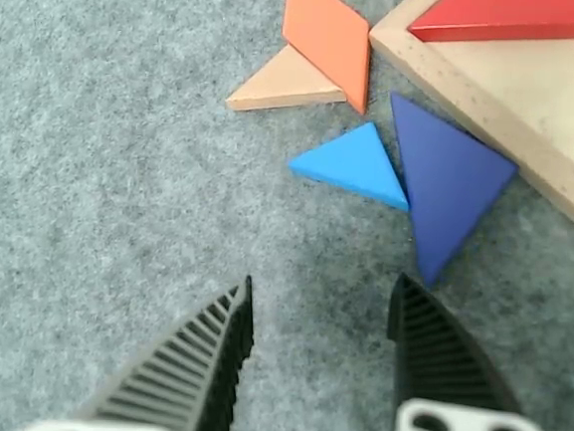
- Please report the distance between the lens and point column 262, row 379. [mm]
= 143
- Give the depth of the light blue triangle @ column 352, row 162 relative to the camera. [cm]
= 14.5
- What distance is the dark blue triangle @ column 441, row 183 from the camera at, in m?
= 0.135
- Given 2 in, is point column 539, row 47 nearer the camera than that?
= No
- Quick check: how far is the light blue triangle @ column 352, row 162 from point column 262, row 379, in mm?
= 74
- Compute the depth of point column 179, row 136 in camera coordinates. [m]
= 0.174
